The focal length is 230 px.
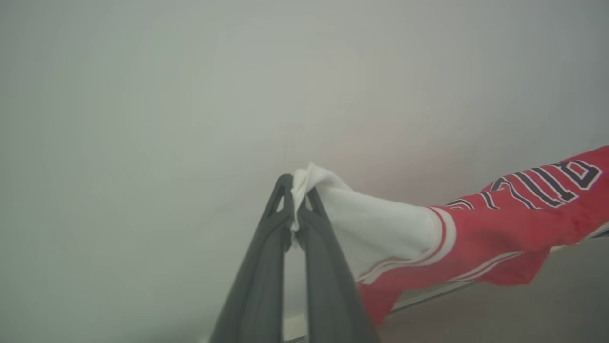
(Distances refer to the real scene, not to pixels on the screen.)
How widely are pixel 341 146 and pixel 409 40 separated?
0.534 ft

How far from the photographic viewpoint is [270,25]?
264 mm

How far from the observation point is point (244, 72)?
28.1 cm

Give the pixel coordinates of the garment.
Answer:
(495, 229)

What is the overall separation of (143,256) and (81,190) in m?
0.142

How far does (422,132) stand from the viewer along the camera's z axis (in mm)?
359

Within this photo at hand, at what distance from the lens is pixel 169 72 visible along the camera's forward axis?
0.267 metres

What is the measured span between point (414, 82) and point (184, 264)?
0.468 m

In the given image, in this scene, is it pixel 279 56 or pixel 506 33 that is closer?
pixel 279 56

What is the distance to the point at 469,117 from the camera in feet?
1.187

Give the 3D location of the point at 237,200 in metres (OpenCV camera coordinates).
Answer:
(-0.102, 0.057, 0.358)

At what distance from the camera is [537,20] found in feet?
1.133

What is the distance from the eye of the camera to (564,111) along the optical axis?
0.389m

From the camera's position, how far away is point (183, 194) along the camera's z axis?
0.339 metres

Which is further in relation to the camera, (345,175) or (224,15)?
(345,175)

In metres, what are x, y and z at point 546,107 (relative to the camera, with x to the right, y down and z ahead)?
(0.414, -0.095, 0.378)

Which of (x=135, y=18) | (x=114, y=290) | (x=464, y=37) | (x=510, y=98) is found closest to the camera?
(x=135, y=18)

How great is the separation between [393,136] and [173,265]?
424 mm
